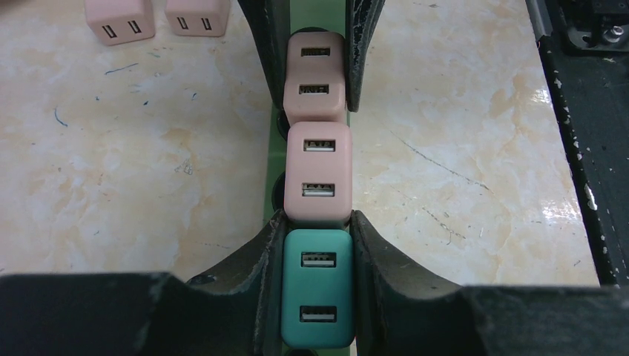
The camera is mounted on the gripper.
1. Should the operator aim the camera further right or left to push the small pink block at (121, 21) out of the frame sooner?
Right
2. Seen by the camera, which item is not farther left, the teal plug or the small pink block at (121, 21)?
The teal plug
